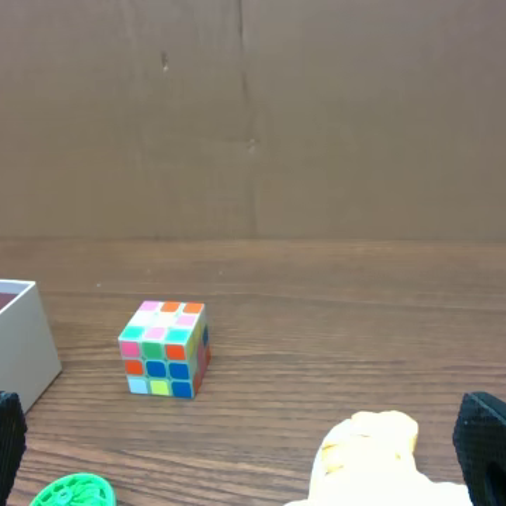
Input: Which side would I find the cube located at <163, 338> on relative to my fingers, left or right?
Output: left
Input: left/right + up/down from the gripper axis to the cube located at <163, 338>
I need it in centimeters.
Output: left 5.5 and down 13.4
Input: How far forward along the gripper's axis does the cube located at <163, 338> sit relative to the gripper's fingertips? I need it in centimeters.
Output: 21.8
